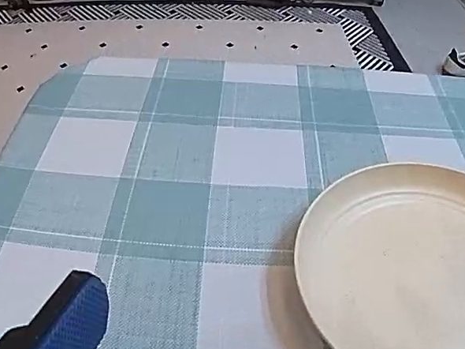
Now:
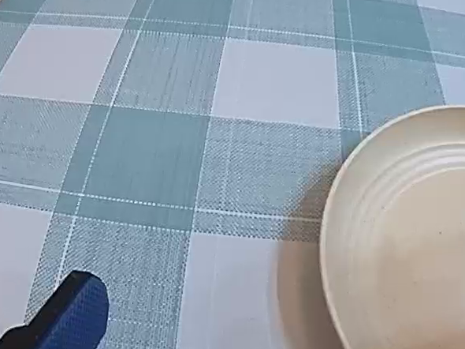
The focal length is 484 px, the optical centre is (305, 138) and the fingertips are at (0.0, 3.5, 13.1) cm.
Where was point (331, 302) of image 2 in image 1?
[308, 304]
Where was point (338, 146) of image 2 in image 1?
[306, 198]
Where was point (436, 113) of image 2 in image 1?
[379, 169]
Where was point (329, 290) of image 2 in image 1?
[304, 295]
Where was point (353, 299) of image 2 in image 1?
[323, 301]
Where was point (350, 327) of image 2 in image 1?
[323, 319]
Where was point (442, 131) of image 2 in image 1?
[385, 181]
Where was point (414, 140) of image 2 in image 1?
[363, 188]
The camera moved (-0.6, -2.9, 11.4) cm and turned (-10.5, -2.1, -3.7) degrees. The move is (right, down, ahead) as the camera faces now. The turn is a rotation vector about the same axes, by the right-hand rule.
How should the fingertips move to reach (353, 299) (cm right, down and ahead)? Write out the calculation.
Same point in image 1: (323, 301)
Lens distortion: small
Without the rotation = (323, 301) rotated by (10.5, 2.1, 3.7) degrees = (332, 209)
Disparity in y = 209 - 299 = -90 px
Pixels from centre = 209 - 138 = 71 px
Depth = (focal length * move down - pixels from centre * move ahead) / disparity = (484 * (-2.9) - 71 * 11.4) / (-90) = (-1403.6 - 809.4) / (-90) = -2213 / (-90) = 24.6 cm
Right of the camera ≈ 2.5 cm
Down from the camera ≈ 8.5 cm
Offset = (right, down, depth) - fingertips = (2.5, 8.5, 24.6) - (0.0, 3.5, 13.1) = (2.5, 5.0, 11.5) cm
Between the fingers? no
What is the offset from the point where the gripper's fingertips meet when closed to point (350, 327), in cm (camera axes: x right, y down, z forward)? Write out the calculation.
Same point in image 1: (323, 319)
Lens distortion: large, but it has little effect on this depth
Without the rotation = (323, 319) rotated by (10.5, 2.1, 3.7) degrees = (331, 225)
Disparity in y = 225 - 327 = -102 px
Pixels from centre = 225 - 138 = 87 px
Depth = (focal length * move down - pixels from centre * move ahead) / disparity = (484 * (-2.9) - 87 * 11.4) / (-102) = (-1403.6 - 991.8) / (-102) = -2395.4 / (-102) = 23.5 cm
Right of the camera ≈ 2.3 cm
Down from the camera ≈ 9.7 cm
Offset = (right, down, depth) - fingertips = (2.3, 9.7, 23.5) - (0.0, 3.5, 13.1) = (2.3, 6.2, 10.4) cm
Between the fingers? no
